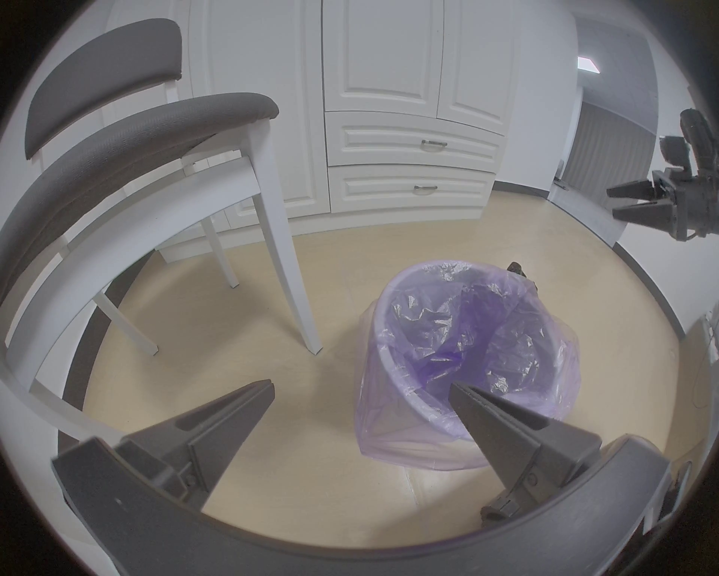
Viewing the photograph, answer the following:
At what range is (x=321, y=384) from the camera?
14.48 inches

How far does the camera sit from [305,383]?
1.210 ft

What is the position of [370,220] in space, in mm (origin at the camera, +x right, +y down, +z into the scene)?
(50, -293, 807)

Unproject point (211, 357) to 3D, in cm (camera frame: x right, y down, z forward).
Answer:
(-36.2, 16.9, 39.3)

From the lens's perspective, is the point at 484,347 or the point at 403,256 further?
the point at 403,256

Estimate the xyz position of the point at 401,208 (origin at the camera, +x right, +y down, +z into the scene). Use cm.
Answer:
(18.5, -34.9, 79.3)

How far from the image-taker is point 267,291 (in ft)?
1.805

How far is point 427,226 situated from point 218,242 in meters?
0.812

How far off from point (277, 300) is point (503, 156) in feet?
3.685

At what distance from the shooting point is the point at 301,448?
279mm

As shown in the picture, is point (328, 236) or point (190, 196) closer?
point (190, 196)

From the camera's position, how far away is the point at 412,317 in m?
0.219

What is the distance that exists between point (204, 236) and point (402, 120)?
859 millimetres

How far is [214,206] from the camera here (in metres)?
0.136

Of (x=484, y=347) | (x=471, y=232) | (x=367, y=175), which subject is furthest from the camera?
(x=471, y=232)

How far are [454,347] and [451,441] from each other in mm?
155

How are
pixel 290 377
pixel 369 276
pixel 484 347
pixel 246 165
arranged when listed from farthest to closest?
pixel 369 276, pixel 290 377, pixel 484 347, pixel 246 165

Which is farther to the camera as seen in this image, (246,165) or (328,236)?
(328,236)

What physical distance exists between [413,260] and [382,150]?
1.334ft

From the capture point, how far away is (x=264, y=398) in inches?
3.28

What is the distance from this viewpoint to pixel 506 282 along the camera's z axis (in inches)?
8.99

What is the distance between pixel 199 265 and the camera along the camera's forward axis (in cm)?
64.7

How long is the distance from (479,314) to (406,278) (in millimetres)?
124
